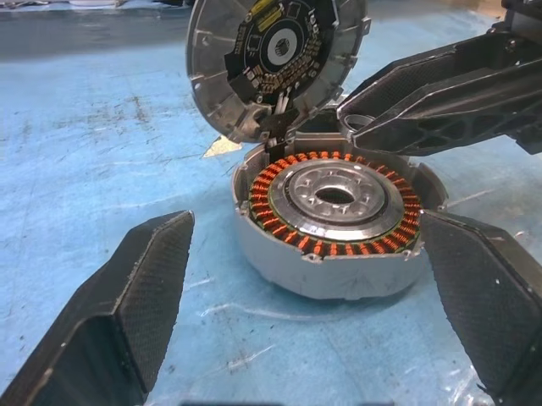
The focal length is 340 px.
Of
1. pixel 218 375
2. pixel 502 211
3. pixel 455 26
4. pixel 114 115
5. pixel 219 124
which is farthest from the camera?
pixel 455 26

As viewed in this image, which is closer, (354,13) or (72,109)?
(354,13)

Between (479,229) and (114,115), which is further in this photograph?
(114,115)

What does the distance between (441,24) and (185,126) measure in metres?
0.50

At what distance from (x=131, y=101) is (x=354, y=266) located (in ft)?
0.86

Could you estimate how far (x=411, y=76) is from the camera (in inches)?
5.29

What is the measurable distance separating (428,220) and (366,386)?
2.44 inches

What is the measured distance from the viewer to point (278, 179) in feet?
0.52

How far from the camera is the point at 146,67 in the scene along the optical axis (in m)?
0.36

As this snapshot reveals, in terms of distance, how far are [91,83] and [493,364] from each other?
0.37 metres

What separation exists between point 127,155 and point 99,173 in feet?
0.08

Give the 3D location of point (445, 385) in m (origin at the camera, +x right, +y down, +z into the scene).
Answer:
(0.060, 0.063, 0.116)

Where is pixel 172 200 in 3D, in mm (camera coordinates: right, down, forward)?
(-56, -2, 190)

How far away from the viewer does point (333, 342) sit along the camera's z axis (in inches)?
5.01

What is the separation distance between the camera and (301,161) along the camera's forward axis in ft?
0.56

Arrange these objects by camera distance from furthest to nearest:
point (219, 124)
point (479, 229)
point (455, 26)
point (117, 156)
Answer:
point (455, 26) > point (117, 156) > point (219, 124) > point (479, 229)

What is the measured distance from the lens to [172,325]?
85 millimetres

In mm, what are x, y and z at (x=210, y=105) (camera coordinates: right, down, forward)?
(-25, -41, 139)

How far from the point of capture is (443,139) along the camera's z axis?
0.12 meters

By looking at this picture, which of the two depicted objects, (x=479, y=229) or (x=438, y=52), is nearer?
(x=479, y=229)

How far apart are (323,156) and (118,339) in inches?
5.43

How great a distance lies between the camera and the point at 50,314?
134 mm

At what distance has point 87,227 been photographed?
172mm
